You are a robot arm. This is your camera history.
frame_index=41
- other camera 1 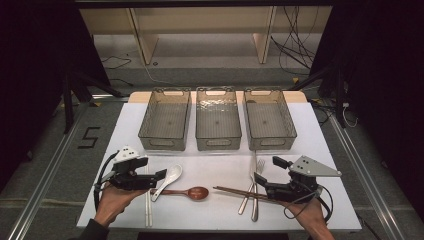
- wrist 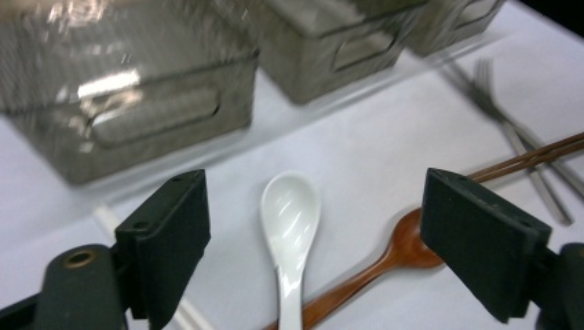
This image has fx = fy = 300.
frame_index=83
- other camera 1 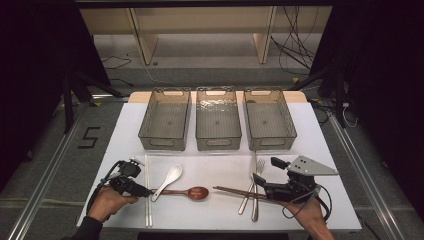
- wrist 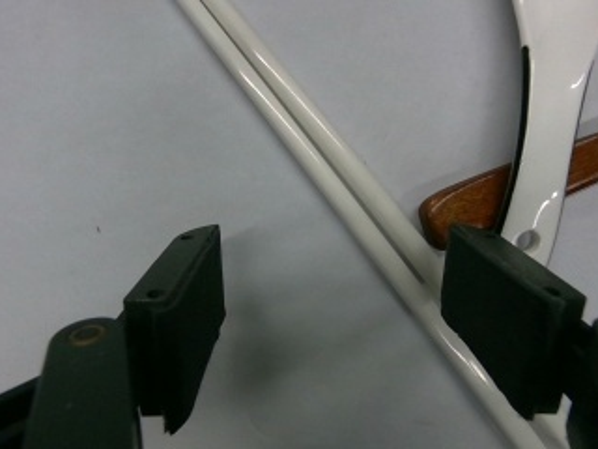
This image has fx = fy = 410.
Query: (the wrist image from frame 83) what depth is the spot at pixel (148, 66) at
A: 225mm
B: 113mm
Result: B
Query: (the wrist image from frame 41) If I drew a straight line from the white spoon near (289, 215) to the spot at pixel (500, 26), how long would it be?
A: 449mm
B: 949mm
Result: A
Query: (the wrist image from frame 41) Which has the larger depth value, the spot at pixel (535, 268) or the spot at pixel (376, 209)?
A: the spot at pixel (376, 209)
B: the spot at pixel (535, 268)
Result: A
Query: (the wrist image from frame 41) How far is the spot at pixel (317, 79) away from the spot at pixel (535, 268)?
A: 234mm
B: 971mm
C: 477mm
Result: A
